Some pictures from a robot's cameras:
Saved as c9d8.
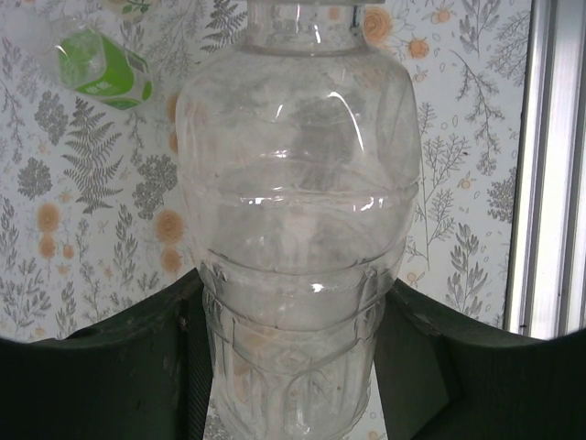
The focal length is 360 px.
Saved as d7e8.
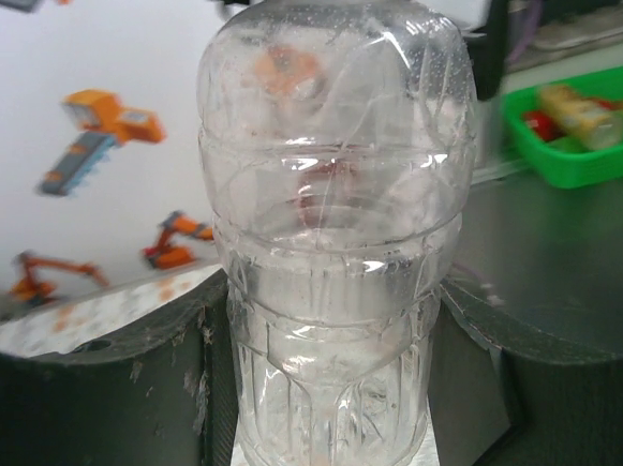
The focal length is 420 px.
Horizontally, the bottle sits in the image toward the right.
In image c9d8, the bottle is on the left.
